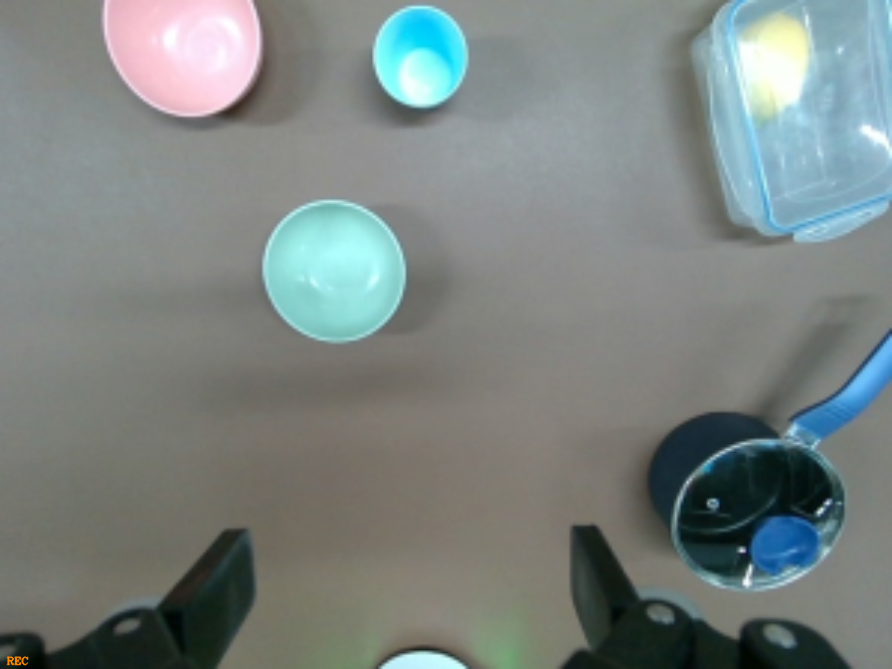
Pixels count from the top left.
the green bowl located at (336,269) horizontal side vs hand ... left
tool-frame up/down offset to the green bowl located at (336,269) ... up by 8.3cm
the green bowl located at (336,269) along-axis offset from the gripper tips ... 39.6cm
